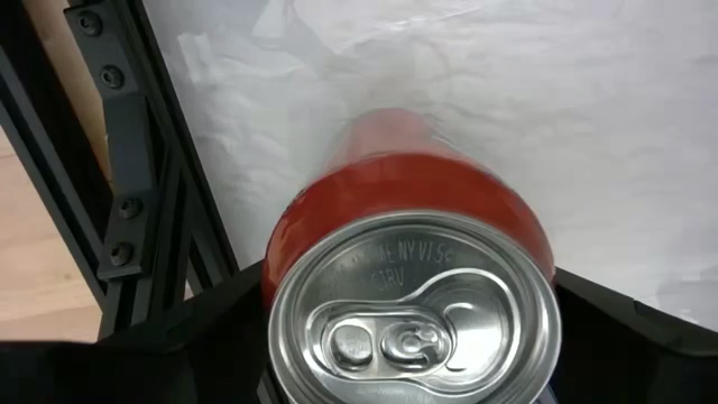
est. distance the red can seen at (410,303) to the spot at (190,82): 159 mm
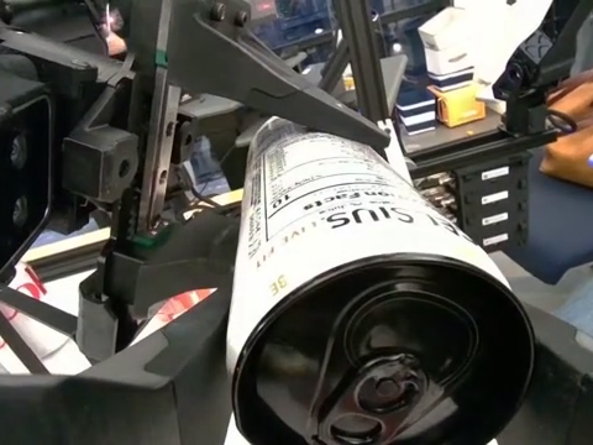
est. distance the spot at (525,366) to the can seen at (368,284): 33 mm
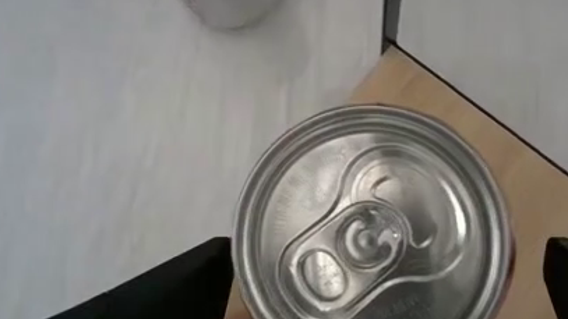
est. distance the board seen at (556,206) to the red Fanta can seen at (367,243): 142 mm
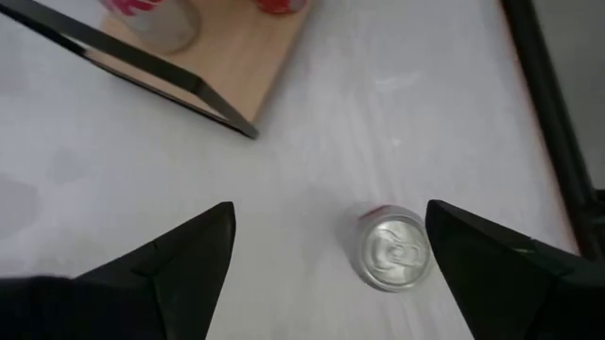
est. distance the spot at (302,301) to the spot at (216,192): 154 mm
